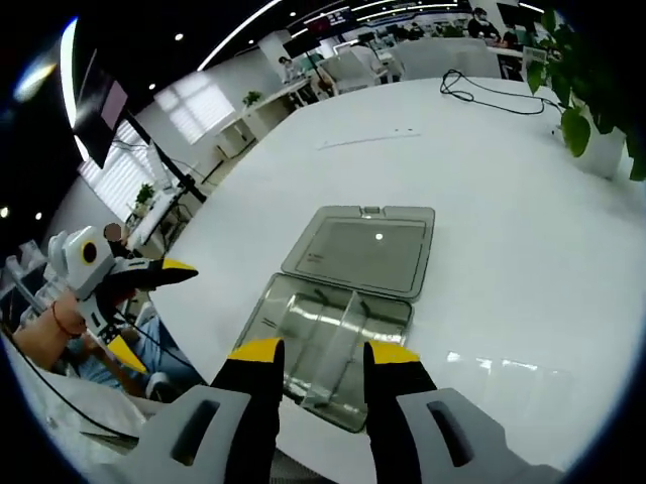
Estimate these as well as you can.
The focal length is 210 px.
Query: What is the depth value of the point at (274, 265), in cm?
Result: Estimated at 32.9 cm.
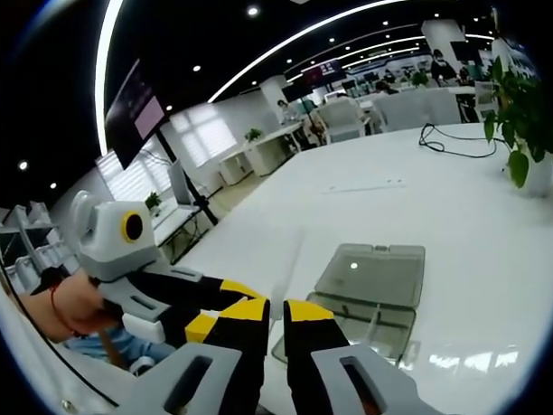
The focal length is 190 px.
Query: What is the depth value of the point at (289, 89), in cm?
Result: Estimated at 327.9 cm.
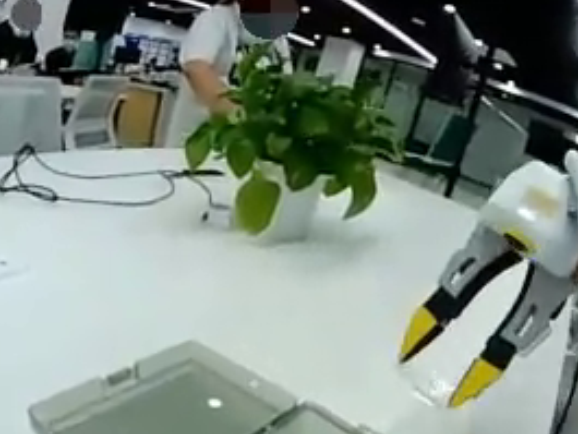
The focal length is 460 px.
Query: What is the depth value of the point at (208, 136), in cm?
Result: Estimated at 71.8 cm.
